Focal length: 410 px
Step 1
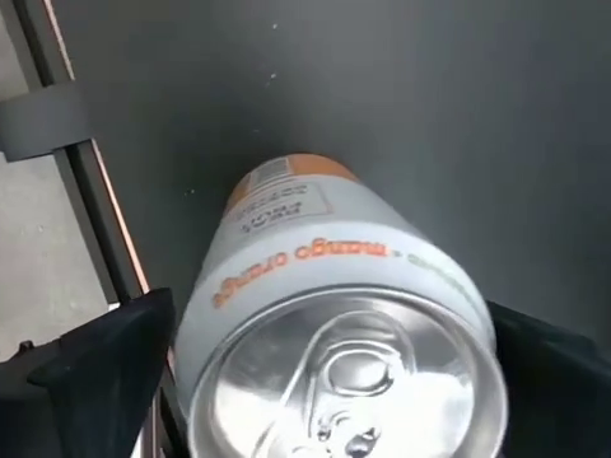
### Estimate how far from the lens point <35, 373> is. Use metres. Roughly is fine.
0.06 m

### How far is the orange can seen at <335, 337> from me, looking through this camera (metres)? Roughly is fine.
0.08 m

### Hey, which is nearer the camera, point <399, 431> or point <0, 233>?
Point <399, 431>

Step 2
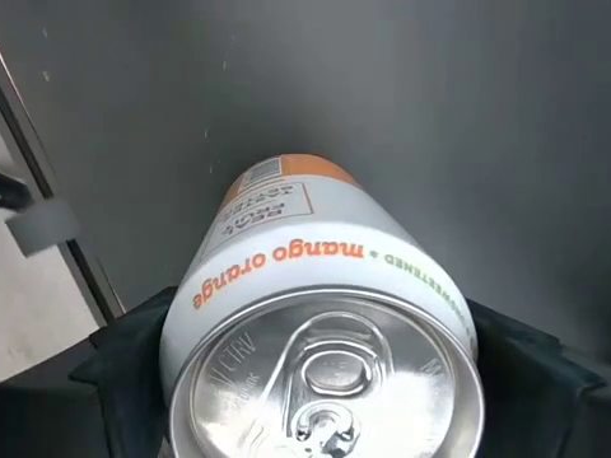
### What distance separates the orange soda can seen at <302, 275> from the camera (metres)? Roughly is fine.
0.08 m

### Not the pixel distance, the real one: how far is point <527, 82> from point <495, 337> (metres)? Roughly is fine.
0.19 m

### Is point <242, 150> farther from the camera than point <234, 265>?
Yep

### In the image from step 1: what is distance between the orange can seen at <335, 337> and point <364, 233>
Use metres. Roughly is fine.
0.02 m

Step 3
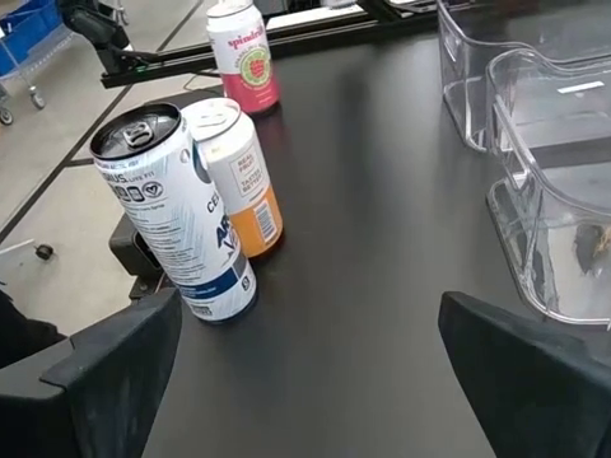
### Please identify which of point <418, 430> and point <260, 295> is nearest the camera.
Point <418, 430>

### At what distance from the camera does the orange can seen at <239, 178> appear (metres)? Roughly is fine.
0.30 m

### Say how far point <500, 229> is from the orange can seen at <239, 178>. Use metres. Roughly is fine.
0.21 m

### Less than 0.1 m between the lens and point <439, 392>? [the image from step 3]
Nope

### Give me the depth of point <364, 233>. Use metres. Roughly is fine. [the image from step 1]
0.08 m

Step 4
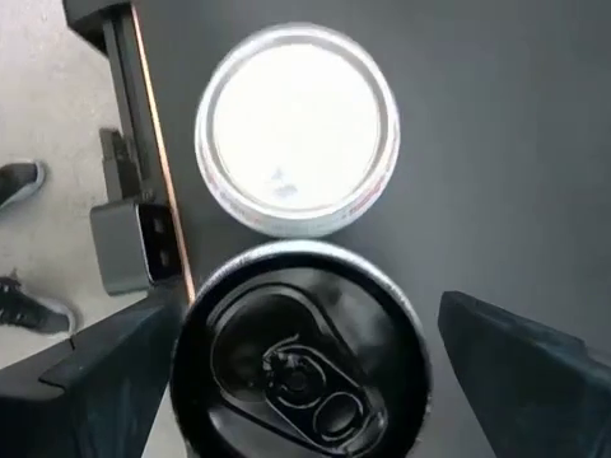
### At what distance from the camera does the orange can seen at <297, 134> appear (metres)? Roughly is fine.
0.13 m

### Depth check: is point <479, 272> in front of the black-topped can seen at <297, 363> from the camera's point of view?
Nope

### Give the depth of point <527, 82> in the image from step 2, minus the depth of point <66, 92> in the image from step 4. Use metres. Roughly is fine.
-0.87 m

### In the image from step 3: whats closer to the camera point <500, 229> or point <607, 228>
Point <607, 228>

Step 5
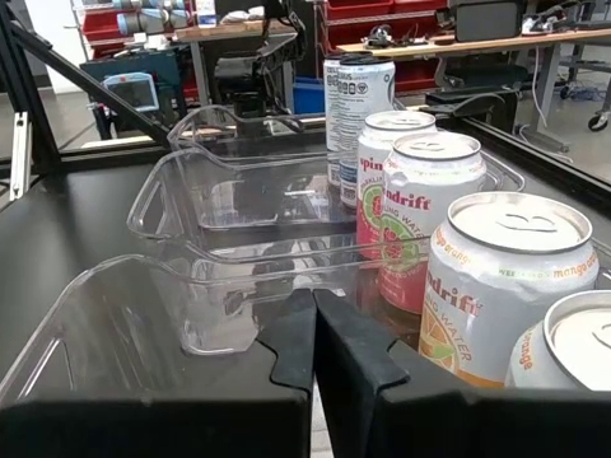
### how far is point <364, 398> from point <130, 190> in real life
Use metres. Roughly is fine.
0.61 m

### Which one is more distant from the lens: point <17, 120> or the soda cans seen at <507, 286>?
Point <17, 120>

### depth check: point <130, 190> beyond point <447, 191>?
Yep

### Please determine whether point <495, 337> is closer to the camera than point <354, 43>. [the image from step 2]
Yep

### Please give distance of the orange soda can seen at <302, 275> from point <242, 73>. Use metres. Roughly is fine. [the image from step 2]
0.17 m

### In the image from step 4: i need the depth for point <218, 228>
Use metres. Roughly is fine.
0.24 m

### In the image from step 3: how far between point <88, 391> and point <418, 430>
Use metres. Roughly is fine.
0.23 m

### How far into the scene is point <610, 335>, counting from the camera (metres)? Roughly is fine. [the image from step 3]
0.26 m

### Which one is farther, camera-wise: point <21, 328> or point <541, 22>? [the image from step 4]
Point <21, 328>

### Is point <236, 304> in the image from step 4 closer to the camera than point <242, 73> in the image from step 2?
Yep

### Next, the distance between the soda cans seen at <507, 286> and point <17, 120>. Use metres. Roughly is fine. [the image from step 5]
0.73 m

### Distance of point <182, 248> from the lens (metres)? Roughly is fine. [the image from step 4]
0.24 m

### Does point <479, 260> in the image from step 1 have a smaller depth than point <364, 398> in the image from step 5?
Nope

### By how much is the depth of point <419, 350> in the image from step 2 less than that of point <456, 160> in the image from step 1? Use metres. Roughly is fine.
0.11 m

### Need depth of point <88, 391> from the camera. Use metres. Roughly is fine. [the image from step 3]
0.06 m

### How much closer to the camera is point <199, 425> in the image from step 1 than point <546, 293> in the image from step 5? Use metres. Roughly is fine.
0.09 m

